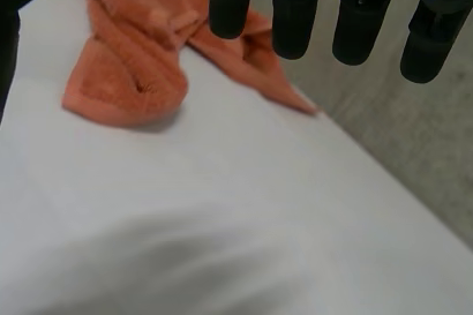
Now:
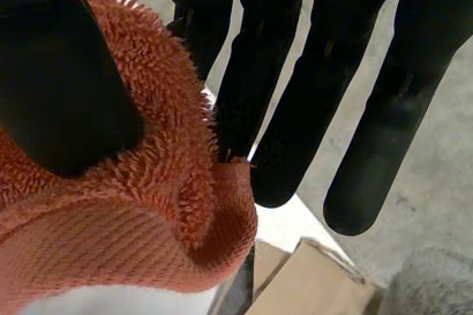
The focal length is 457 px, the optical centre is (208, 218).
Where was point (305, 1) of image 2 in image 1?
out of view
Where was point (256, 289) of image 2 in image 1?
out of view
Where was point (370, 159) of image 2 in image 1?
moved
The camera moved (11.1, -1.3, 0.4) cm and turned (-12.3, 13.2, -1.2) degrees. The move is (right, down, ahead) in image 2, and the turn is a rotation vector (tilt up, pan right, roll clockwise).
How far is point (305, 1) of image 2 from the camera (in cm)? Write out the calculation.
In image 1: out of view, so can't triangulate
Depth ≈ 57.3 cm
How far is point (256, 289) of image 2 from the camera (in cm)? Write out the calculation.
In image 1: out of view, so can't triangulate
Depth ≈ 33.1 cm
